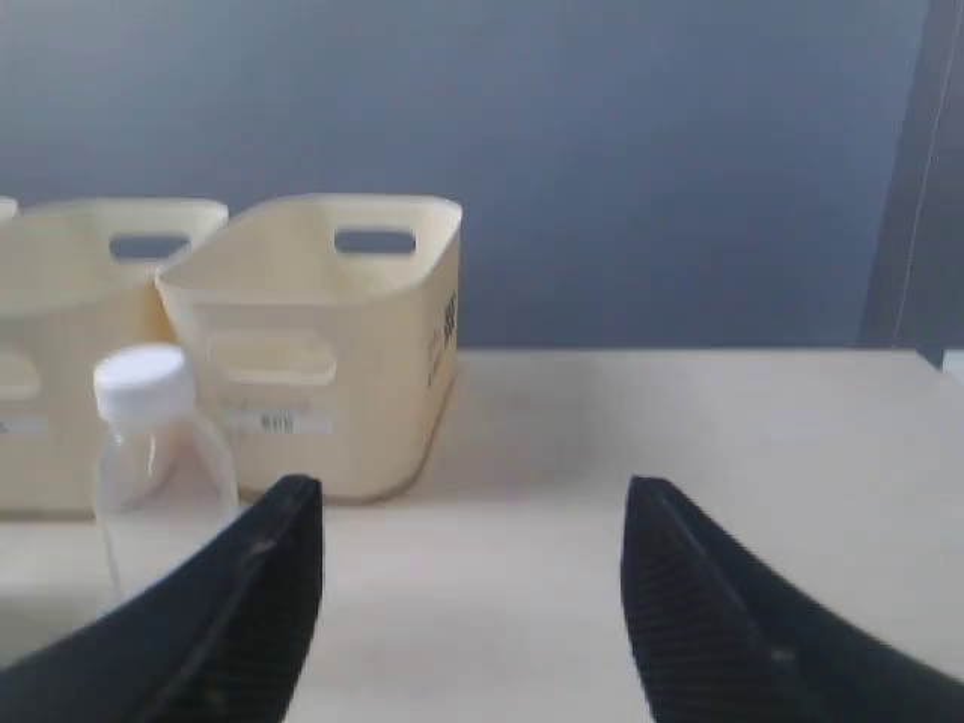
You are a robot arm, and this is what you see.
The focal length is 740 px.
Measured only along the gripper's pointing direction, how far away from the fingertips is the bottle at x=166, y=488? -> 0.187 metres.
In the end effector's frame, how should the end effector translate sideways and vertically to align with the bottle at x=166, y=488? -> 0.137 metres left; 0.111 metres down.
